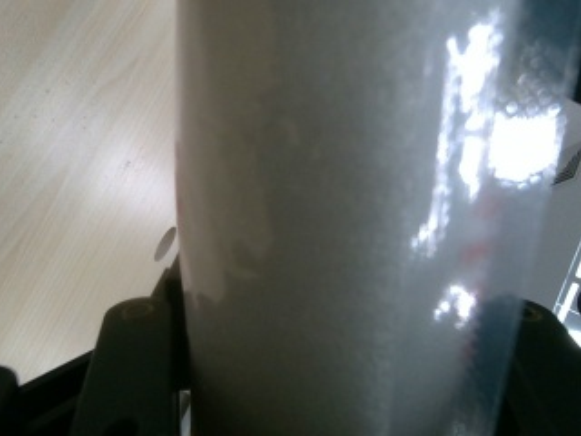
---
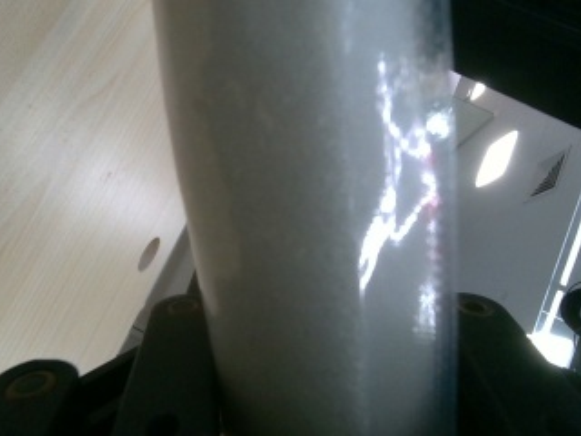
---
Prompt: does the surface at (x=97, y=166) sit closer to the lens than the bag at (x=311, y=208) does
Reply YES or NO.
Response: NO

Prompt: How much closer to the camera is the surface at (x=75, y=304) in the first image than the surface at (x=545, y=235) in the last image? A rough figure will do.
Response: 105 inches

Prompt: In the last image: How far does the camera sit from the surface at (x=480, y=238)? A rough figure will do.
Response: 132 inches

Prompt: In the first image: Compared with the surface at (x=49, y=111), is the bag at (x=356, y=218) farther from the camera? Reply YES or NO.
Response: NO

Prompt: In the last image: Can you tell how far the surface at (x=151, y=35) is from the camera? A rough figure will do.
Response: 12 inches

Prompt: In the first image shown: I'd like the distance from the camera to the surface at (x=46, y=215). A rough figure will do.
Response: 10 inches

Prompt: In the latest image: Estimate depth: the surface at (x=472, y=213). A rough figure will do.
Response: 137 inches

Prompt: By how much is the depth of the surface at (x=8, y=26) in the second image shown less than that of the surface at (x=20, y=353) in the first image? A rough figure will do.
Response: 4 inches

